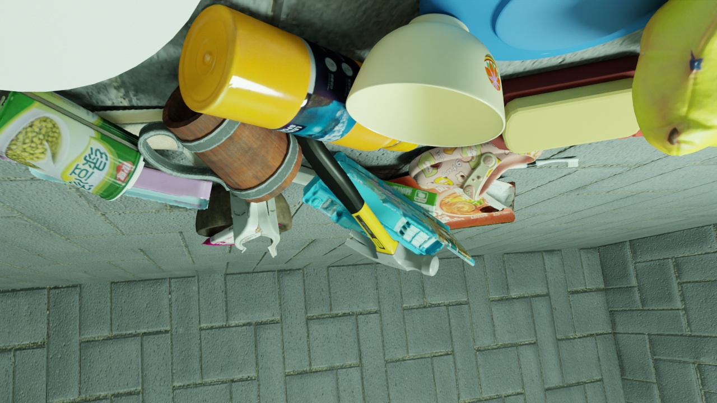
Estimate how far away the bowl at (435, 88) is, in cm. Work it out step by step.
Edges: (346, 99), (504, 99)
Physical size parallel to the image plane ≈ 11.9 cm
Apparent size = 504 − 346 = 158 px
Focal length ≈ 510 px
Depth = focal length × physical size ÷ apparent size = 510 × 11.9 ÷ 158 = 38.4 cm
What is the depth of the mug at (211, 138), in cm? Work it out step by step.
Edges: (148, 123), (290, 183)
Physical size parallel to the image plane ≈ 14.3 cm
Apparent size = √((290 − 148)² + (183 − 123)²) = 154 px
Depth = focal length × physical size ÷ apparent size = 510 × 14.3 ÷ 154 = 47.4 cm
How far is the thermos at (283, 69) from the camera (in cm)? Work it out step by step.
Edges: (180, 90), (417, 145)
Physical size parallel to the image plane ≈ 20.9 cm
Apparent size = √((417 − 180)² + (145 − 90)²) = 243 px
Depth = focal length × physical size ÷ apparent size = 510 × 20.9 ÷ 243 = 43.9 cm
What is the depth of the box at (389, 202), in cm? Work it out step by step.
Edges: (342, 168), (474, 259)
Physical size parallel to the image plane ≈ 23.3 cm
Apparent size = √((474 − 342)² + (259 − 168)²) = 160 px
Depth = focal length × physical size ÷ apparent size = 510 × 23.3 ÷ 160 = 74.3 cm
